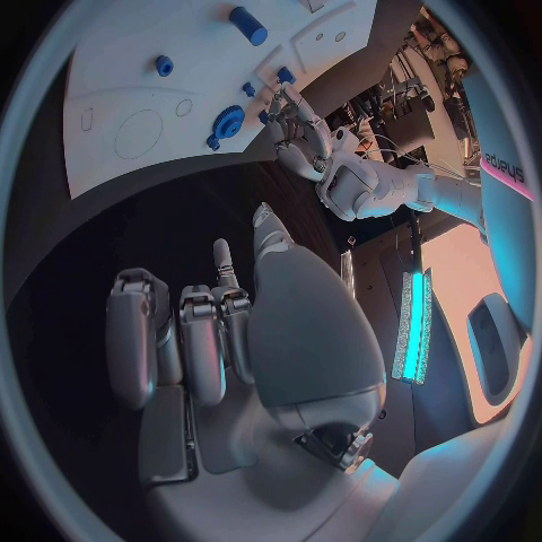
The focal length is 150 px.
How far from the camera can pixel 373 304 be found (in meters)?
1.499

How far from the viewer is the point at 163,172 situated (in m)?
0.213

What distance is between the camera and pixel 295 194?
1756 mm

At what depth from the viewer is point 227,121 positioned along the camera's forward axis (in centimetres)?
20.1

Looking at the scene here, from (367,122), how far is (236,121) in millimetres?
1514

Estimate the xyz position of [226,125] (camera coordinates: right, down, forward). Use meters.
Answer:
(-0.068, -0.195, 0.207)

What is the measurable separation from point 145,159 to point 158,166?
0.047 meters

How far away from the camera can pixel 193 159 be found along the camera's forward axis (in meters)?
0.258

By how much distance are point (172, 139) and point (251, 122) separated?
181mm

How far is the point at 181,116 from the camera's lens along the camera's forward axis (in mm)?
141

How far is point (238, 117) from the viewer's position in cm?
21.0

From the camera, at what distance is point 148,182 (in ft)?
0.657

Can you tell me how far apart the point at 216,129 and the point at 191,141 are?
0.146ft

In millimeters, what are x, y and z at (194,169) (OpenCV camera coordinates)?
(-162, -181, 291)

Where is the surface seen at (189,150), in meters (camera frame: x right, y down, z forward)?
(-0.136, -0.168, 0.215)

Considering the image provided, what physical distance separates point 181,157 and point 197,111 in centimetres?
8.4

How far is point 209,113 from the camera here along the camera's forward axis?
172 millimetres

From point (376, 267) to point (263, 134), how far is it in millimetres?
2107
